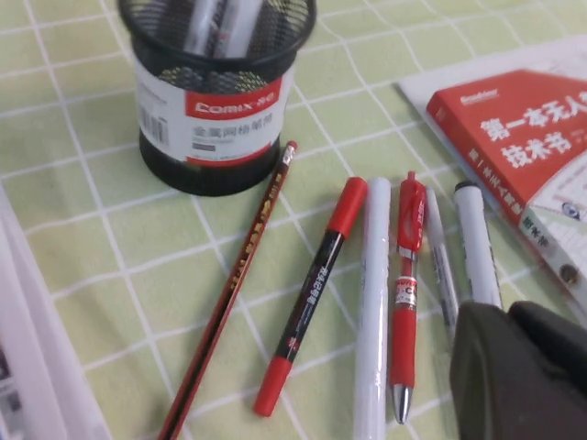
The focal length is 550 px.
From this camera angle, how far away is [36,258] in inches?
11.14

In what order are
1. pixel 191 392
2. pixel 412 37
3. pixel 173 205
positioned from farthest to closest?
pixel 412 37 > pixel 173 205 > pixel 191 392

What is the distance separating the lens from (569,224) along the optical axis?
0.313m

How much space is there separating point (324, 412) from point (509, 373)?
0.617 ft

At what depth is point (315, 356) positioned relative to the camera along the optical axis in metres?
0.272

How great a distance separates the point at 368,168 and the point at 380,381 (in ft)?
0.452

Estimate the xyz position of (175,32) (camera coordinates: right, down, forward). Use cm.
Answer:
(-5.2, -9.1, 26.0)

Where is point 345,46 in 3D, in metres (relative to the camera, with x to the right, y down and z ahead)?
(0.042, -0.131, 0.403)

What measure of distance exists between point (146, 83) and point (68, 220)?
0.088m

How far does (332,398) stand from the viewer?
26.2cm

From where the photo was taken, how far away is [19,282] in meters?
0.247

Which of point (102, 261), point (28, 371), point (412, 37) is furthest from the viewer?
point (412, 37)

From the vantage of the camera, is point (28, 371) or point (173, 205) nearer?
point (28, 371)

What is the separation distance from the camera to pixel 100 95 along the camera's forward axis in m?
0.349

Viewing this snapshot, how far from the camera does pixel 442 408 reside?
0.265m

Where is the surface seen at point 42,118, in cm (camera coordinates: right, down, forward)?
(-14.6, -6.5, 33.3)

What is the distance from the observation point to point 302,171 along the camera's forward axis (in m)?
0.334

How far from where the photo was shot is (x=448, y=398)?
0.268m

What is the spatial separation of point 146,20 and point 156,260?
0.117 metres

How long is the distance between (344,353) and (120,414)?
10.7cm

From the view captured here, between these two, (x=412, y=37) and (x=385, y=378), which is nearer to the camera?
(x=385, y=378)

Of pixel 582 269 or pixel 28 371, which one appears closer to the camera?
pixel 28 371

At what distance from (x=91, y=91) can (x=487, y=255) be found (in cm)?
25.6
